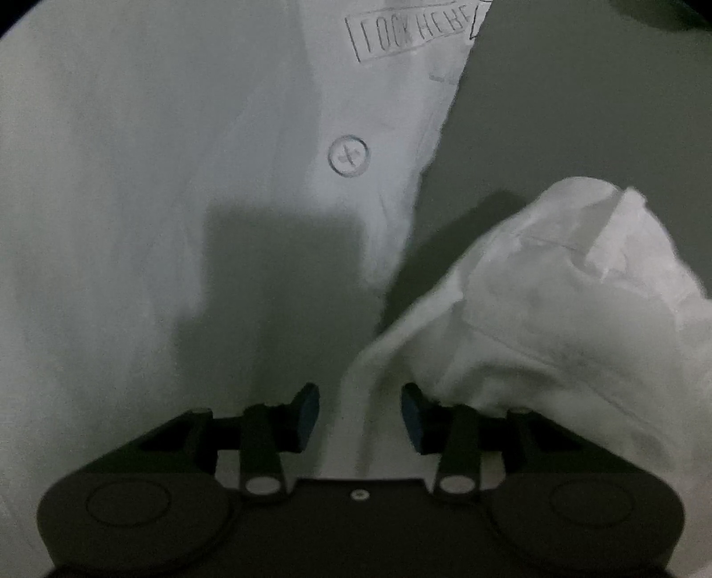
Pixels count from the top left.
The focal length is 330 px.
- Tell me: point <527, 442> or point <561, 113>, which is nearer the camera?
A) point <561, 113> B) point <527, 442>
- B
- Point <584, 80> is how far from point <561, 113>?
A) 0.015 m B) 0.028 m C) 0.008 m
- B
- From this vantage point, how far off is point <584, 80>?
A) 0.062 m B) 0.114 m C) 0.019 m D) 0.034 m
- B
- Does point <595, 127> lie farther from the camera than point <246, 458>?
A) Yes B) No
- A
- Point <352, 523> is how far from point <527, 442>?
A) 0.258 m B) 0.048 m C) 0.147 m D) 0.084 m
- B
- Distance between point <586, 124> and point <246, 458> please
A) 0.411 m B) 0.193 m
- B
- Work out how far point <352, 523> is from the camera's viewpoint.
A) 0.032 m B) 0.045 m
- B
